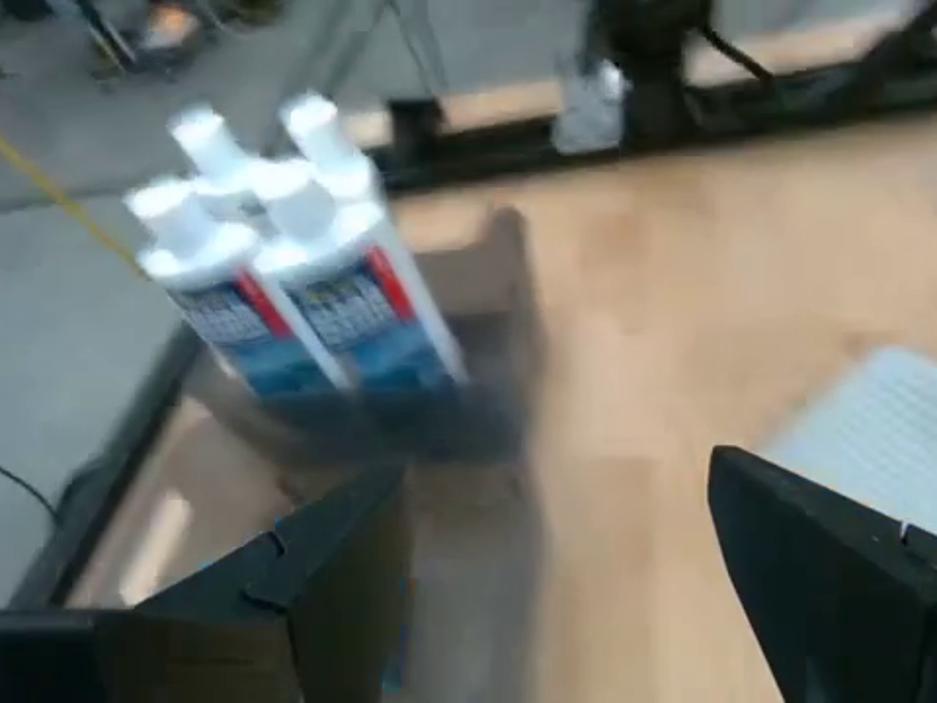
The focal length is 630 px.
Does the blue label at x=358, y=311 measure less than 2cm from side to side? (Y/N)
N
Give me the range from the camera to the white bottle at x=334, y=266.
About 28.4cm.
